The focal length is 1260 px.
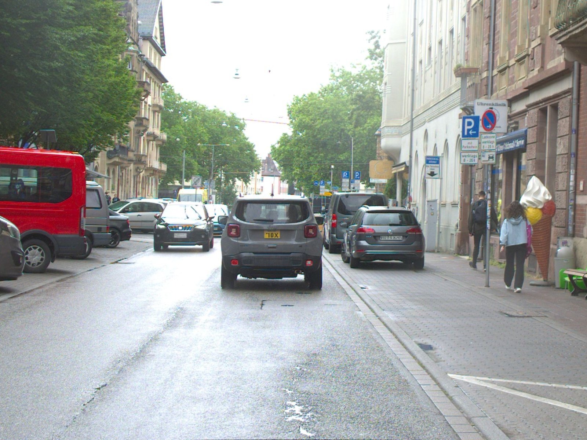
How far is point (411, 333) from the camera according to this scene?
47.9ft

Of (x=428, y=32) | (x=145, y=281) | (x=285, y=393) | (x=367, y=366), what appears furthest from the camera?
(x=428, y=32)

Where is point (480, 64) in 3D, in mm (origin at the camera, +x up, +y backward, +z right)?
(4533, -36823, 5472)

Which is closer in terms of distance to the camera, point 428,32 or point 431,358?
point 431,358

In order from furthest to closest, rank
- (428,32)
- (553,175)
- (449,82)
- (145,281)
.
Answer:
(428,32) → (449,82) → (553,175) → (145,281)

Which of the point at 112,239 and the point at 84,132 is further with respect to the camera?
the point at 84,132

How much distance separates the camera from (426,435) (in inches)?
325

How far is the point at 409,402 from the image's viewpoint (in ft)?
31.6

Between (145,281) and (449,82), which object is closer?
(145,281)

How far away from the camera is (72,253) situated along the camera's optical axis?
2557 cm

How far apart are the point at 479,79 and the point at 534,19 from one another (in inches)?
257

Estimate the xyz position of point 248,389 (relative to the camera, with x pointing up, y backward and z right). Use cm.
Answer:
(-137, -1021, -36)

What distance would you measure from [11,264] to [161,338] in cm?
698

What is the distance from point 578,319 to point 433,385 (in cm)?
659

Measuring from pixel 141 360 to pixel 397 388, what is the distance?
2882 millimetres

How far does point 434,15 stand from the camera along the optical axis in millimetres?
52199

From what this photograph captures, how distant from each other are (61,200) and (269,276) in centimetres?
556

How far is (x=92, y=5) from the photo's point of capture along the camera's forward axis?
37674 millimetres

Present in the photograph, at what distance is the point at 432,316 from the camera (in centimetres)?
1677

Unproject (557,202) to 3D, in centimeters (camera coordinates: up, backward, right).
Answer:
(32, -2334, 489)

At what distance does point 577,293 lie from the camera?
69.3 feet

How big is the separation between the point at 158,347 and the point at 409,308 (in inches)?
233

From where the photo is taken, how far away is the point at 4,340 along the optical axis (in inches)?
527
